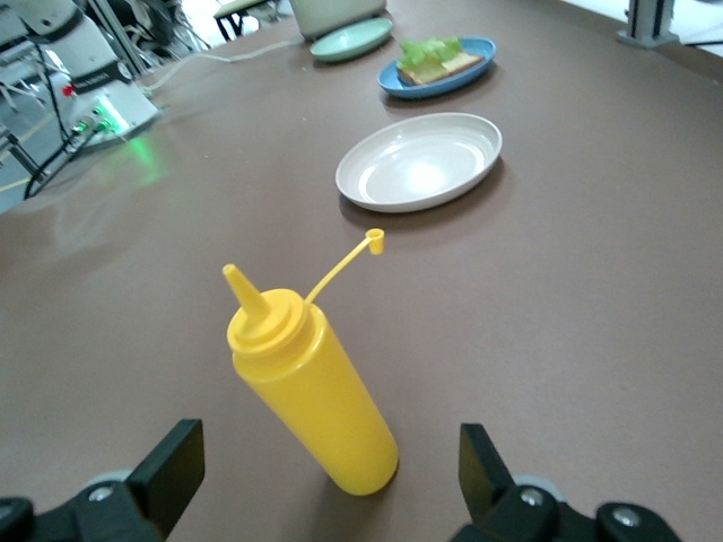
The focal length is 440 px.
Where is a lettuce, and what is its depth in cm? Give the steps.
Position in the image: (435, 50)
Endpoints: (403, 55), (461, 48)
Apparent span = √((461 - 403)² + (55 - 48)²) = 58 px
Actual span ≈ 9.4 cm
Depth = focal length × actual span / apparent span = 440 × 9.4 / 58 = 71.3 cm
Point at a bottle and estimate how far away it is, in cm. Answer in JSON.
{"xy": [289, 356], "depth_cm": 18.7}
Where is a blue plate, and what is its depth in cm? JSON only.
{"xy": [476, 45], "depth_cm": 72.9}
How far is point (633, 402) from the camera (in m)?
0.268
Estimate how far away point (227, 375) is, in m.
0.387
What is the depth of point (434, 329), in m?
0.356
